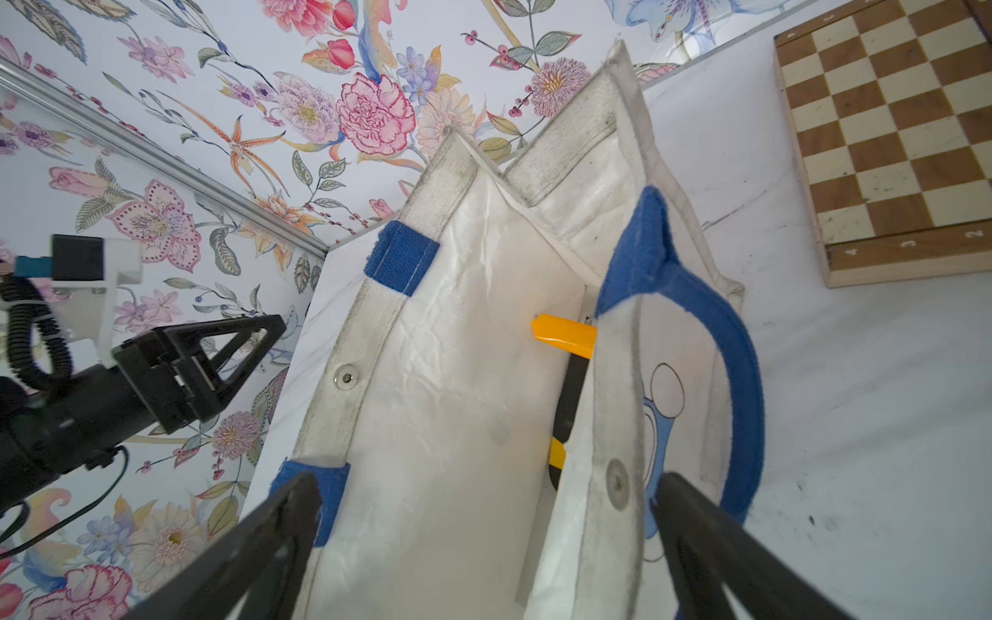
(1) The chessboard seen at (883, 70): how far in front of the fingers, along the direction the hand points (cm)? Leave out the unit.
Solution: 25.3
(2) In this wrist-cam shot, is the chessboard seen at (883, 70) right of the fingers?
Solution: yep
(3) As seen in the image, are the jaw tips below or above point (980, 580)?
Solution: above
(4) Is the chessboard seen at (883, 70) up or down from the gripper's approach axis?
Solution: up
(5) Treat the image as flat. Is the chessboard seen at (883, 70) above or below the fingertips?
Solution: above
